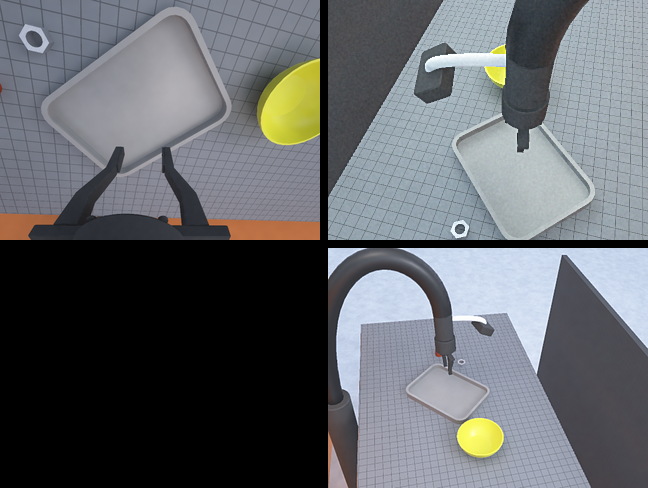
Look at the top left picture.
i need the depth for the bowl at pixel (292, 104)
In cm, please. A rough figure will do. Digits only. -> 26
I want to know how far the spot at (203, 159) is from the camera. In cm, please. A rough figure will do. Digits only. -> 30
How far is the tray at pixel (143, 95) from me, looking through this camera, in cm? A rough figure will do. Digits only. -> 23
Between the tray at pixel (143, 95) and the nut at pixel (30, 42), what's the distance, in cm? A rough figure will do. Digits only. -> 14
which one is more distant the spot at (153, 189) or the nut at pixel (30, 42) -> spot at (153, 189)
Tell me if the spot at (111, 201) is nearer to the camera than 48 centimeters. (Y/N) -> Y
